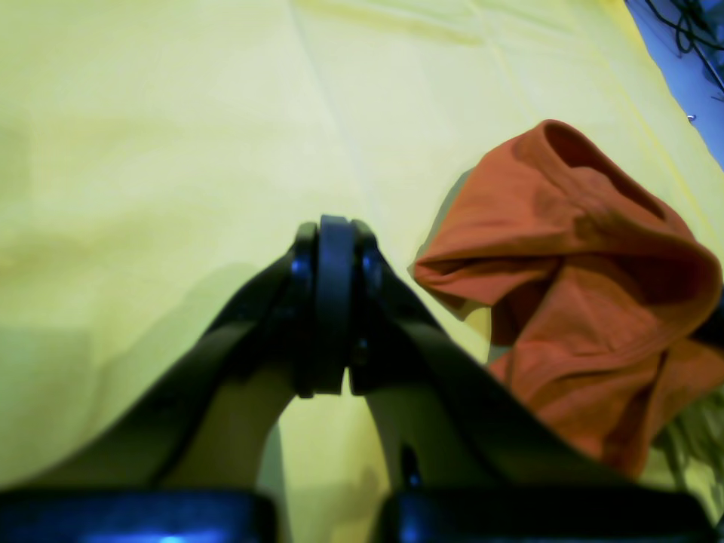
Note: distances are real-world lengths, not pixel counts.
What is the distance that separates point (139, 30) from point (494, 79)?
0.840ft

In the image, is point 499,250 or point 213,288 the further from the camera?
point 499,250

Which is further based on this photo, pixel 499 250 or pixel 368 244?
pixel 499 250

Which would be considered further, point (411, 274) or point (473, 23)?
point (473, 23)

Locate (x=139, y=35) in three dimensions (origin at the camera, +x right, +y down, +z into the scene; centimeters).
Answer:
(-10.0, -10.7, 17.7)

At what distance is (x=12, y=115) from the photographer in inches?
5.33

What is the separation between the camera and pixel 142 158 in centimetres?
15.5

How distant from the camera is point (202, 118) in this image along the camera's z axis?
0.177 metres

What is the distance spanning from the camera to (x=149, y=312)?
0.134 meters

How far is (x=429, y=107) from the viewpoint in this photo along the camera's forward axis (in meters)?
0.269

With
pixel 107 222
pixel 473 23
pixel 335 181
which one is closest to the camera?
pixel 107 222

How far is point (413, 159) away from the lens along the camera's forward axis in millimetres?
240

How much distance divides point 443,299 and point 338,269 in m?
0.126

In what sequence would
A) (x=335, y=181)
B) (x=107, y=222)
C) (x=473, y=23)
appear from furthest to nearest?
1. (x=473, y=23)
2. (x=335, y=181)
3. (x=107, y=222)

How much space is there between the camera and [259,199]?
0.176 meters

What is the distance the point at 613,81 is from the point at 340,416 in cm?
48.3

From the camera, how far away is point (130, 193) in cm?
14.7

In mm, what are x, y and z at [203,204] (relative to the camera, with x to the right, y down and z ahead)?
(-64, -27, 160)

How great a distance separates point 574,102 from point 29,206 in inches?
16.40

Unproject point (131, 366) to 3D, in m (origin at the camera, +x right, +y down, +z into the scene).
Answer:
(-0.074, 0.030, 0.125)

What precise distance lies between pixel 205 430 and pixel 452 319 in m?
0.168

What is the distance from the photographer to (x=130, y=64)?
0.168 metres

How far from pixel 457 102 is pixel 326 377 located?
0.808 ft
